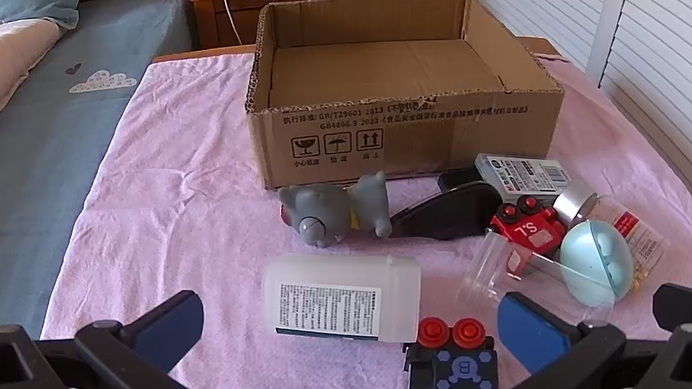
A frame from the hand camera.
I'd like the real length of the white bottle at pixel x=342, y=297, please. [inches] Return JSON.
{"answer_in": 3.2}

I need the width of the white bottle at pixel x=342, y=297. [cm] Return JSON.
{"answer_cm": 4.3}

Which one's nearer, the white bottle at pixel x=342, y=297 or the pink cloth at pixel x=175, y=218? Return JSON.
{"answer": "white bottle"}

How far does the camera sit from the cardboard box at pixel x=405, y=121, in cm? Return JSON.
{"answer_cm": 32.9}

